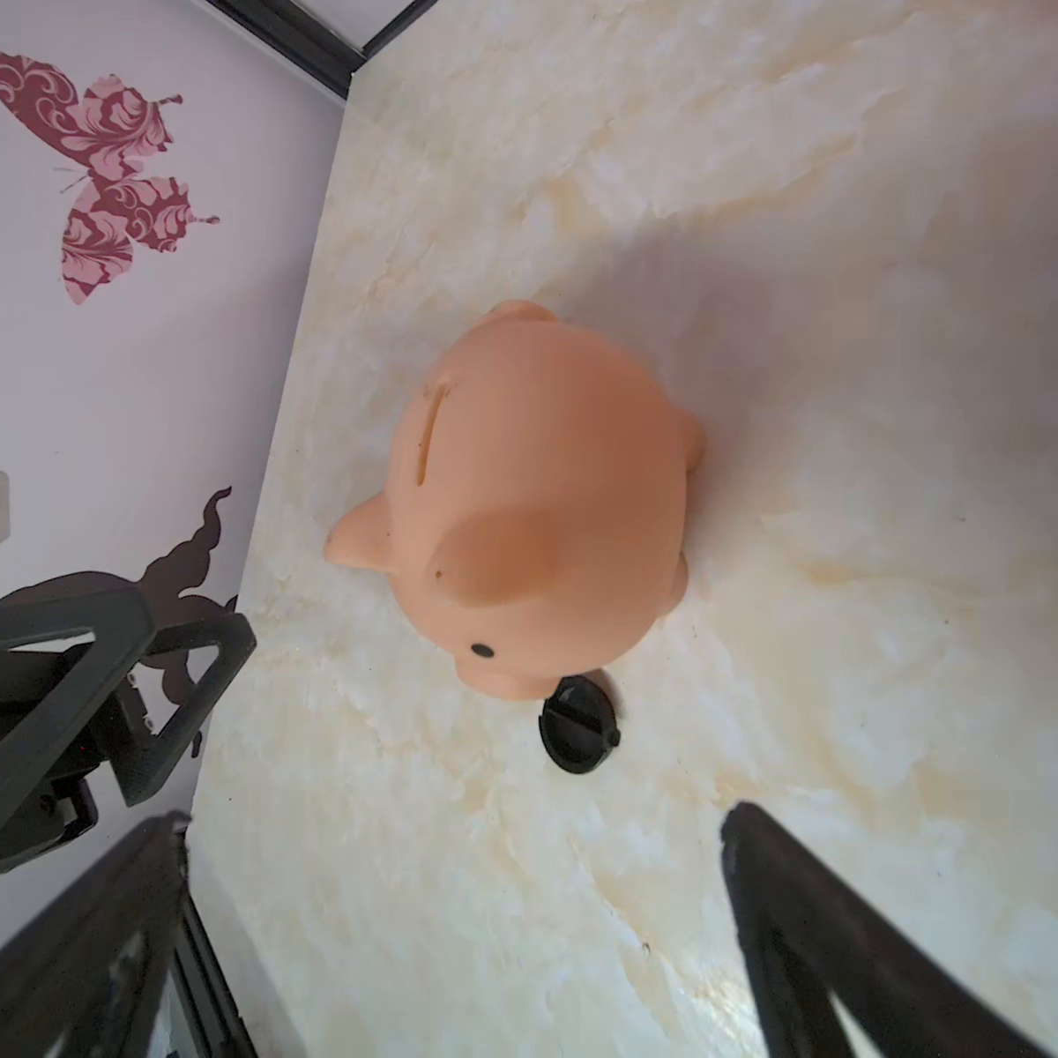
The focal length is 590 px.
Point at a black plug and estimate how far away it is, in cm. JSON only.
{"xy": [579, 724], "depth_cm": 23.8}
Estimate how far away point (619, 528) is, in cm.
16.3
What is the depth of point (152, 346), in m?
0.528
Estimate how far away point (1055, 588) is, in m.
0.147
